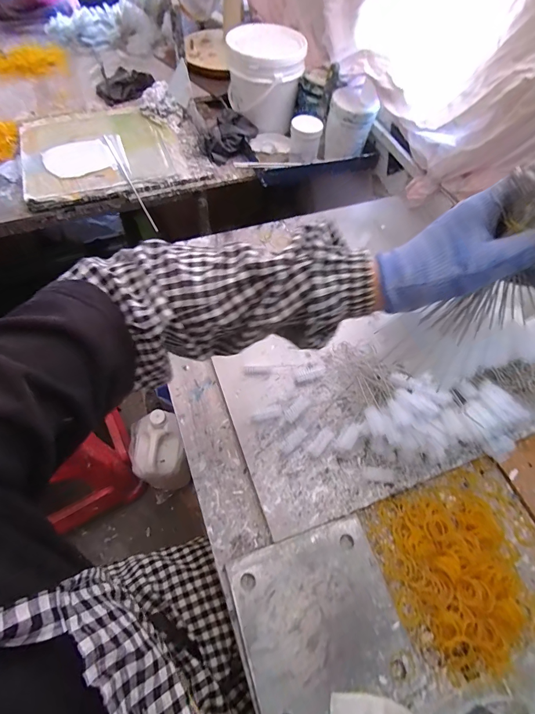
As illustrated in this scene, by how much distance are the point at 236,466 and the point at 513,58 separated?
797 millimetres

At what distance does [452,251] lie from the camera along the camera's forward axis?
247mm

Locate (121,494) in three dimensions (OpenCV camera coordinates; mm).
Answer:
(-446, 421, 1056)

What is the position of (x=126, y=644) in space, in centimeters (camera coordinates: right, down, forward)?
(-9.8, 19.8, 23.9)

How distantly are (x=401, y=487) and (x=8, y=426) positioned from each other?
0.486m

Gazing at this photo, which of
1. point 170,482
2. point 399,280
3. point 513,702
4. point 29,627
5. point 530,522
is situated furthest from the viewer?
point 170,482

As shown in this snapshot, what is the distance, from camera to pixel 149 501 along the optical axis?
1.147 metres

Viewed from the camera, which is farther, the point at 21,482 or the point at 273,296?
the point at 273,296

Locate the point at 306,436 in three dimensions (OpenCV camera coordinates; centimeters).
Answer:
(6.0, 12.3, 53.5)

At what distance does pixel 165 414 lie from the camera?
39.70 inches

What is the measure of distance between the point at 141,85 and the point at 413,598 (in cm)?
142.0

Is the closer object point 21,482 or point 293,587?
point 21,482

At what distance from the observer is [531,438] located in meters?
0.562

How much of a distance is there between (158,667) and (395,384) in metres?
0.431

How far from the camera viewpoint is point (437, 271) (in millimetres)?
252

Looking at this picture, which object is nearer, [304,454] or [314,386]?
[304,454]

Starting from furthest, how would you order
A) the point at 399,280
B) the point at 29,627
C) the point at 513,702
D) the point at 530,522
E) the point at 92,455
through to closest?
the point at 92,455, the point at 530,522, the point at 513,702, the point at 399,280, the point at 29,627

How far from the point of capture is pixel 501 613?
42.5cm

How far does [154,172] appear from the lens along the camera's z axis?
87.0 centimetres

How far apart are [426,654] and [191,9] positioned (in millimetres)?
1751

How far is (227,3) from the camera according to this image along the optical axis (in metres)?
1.158

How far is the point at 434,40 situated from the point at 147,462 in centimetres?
131.7

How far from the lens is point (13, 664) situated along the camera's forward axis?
18.3 cm
